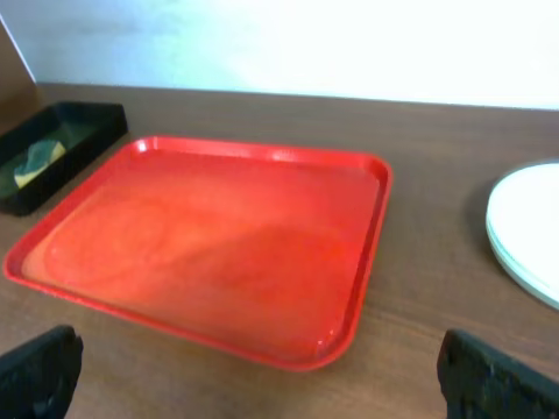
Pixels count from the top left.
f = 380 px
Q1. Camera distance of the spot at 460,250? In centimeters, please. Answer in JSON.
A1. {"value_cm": 39}

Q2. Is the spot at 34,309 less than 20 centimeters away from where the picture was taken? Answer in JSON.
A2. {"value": false}

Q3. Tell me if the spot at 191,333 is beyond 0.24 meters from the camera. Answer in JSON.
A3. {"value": true}

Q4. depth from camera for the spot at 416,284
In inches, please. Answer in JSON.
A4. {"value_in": 14}

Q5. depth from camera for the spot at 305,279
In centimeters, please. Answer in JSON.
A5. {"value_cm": 38}

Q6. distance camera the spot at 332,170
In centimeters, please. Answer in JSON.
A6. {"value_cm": 51}

